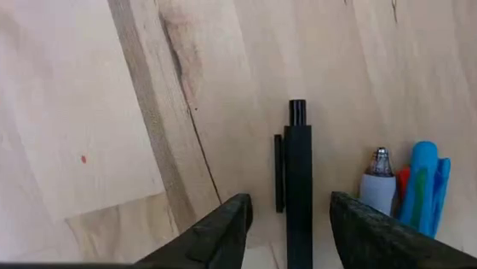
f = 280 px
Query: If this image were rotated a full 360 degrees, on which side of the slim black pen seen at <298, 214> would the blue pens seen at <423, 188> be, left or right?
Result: Right
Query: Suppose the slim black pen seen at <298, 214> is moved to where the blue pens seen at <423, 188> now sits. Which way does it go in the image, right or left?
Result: Right
